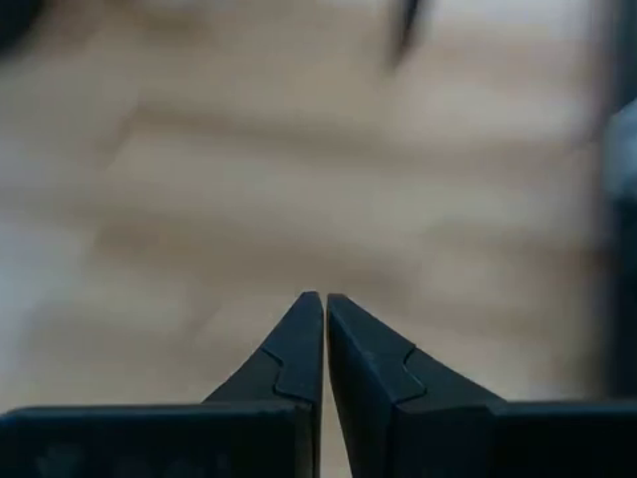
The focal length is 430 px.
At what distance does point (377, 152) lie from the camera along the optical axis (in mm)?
254

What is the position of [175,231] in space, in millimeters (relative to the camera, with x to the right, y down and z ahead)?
(-82, -4, 240)

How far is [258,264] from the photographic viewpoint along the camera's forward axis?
0.776 feet

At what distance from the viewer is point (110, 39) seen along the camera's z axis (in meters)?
0.270

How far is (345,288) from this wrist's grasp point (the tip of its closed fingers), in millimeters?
125

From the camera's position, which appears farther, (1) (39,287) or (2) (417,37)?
(2) (417,37)

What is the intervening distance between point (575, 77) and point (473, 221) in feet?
0.370

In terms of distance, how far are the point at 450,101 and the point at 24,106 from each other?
265mm

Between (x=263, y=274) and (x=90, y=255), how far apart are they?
10.0 cm

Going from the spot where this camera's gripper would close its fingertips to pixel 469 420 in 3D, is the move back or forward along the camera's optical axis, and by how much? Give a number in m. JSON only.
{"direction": "back", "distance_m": 0.066}

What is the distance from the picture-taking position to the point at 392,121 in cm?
25.8

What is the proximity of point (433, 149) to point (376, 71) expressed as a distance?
0.201ft

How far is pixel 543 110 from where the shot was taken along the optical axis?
0.853ft

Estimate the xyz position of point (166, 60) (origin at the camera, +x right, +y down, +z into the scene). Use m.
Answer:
(-0.097, -0.114, 0.267)

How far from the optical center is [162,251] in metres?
0.237

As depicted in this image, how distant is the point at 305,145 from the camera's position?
0.832ft

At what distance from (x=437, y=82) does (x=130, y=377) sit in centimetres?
24.4

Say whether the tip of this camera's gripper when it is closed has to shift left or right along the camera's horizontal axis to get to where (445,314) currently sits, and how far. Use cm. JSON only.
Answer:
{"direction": "right", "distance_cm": 6.3}

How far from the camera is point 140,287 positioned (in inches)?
9.15

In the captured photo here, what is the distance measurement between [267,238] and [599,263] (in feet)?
0.590

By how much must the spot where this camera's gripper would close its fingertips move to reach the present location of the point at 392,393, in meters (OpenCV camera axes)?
(0.007, 0.004, -0.047)

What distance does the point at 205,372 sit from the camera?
0.222m

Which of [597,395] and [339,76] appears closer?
[597,395]

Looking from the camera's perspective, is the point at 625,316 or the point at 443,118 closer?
the point at 625,316

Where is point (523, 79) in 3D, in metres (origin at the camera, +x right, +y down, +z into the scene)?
(0.123, -0.097, 0.265)
